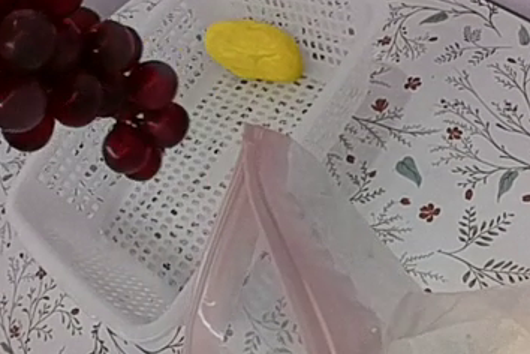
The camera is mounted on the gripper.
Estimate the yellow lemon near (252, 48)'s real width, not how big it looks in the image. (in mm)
62 mm.

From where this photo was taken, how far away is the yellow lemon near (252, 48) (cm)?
50.2 cm.

